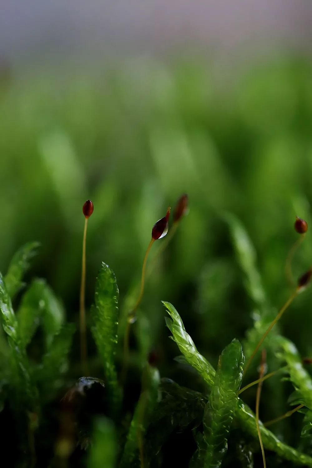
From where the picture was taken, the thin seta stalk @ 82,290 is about 43 millimeters away.
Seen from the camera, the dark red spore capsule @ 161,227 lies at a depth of 40 millimeters.
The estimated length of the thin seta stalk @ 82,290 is 12 millimeters.
